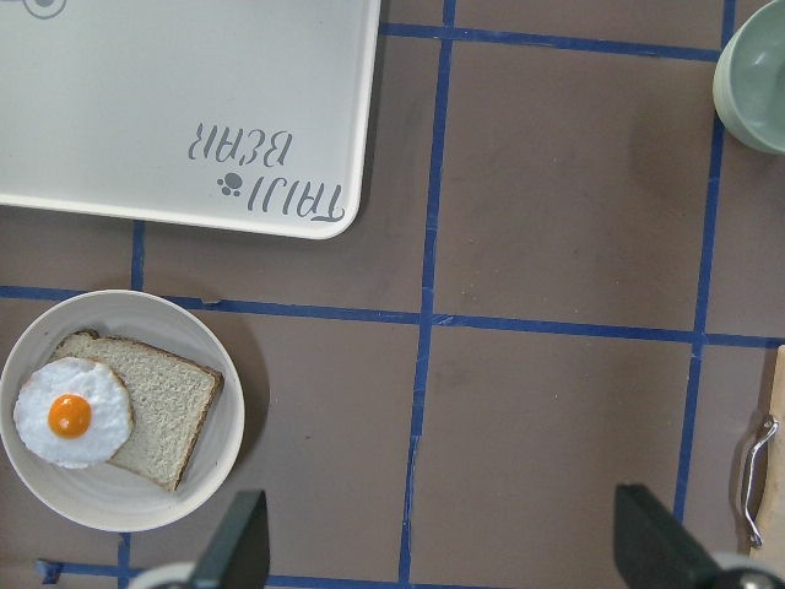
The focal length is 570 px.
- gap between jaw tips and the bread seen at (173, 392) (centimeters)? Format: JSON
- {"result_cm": 36.2}
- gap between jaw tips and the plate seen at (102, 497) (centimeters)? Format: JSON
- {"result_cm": 42.8}
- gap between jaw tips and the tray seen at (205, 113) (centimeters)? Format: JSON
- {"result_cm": 41.0}
